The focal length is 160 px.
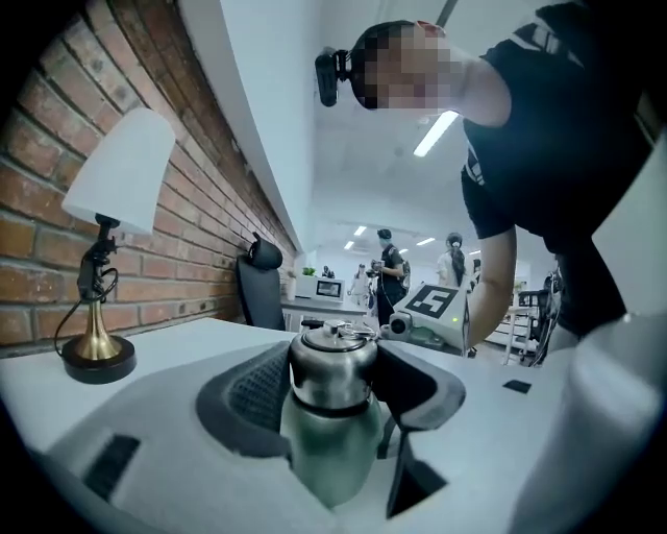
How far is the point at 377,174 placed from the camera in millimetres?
2896

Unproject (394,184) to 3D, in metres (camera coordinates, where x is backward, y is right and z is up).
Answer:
(-2.928, 1.280, 1.700)

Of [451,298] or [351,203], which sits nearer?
[451,298]

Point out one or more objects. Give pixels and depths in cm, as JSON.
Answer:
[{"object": "lid", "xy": [330, 364], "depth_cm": 8.6}]

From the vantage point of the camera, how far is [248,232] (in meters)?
0.834

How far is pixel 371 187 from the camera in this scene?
290.0 cm

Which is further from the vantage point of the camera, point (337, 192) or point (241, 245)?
point (337, 192)

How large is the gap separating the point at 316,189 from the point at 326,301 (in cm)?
221.6

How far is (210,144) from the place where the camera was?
375mm

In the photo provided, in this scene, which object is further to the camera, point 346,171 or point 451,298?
point 346,171

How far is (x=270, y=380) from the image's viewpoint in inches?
3.23

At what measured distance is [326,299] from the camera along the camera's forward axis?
1.747 metres

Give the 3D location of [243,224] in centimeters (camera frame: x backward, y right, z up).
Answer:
(-75.7, -47.5, 21.9)

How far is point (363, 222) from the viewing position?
9.407 ft

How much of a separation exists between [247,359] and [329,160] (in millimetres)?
3166

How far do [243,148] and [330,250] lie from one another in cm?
407.3

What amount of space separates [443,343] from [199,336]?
20.02 inches

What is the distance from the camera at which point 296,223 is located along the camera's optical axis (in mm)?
1619
